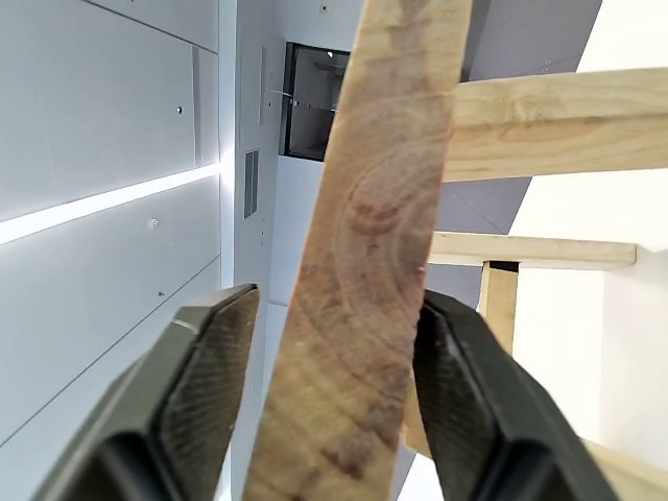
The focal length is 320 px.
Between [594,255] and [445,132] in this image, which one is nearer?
[445,132]

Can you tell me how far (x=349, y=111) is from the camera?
7.6 cm

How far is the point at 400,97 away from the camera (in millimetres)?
77

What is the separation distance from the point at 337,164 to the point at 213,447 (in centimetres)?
7.1

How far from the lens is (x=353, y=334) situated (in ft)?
0.223

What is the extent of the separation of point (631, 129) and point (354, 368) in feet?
0.515

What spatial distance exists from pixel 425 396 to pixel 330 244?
0.144ft

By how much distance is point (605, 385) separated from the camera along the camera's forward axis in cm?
26.1

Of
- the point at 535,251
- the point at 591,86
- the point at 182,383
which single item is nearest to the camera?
the point at 182,383

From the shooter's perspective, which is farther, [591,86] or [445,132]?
[591,86]

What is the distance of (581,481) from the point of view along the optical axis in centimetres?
4.8

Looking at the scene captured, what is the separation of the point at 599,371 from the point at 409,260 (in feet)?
0.996

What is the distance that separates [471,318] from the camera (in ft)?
0.236

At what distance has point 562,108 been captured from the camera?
0.130 meters

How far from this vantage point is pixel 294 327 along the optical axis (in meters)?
0.069

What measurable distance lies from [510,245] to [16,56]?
172.3 cm

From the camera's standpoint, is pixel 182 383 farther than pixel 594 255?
No

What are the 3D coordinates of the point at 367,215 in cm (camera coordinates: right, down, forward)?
(0.8, -1.3, 7.3)

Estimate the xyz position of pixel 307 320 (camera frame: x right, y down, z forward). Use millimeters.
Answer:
(-5, 11, 69)

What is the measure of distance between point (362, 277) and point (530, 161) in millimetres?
136

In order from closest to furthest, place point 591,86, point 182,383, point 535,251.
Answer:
point 182,383 → point 591,86 → point 535,251

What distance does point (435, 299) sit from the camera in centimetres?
8.0

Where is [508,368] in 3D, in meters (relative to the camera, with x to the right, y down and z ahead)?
(0.034, 0.019, 0.060)
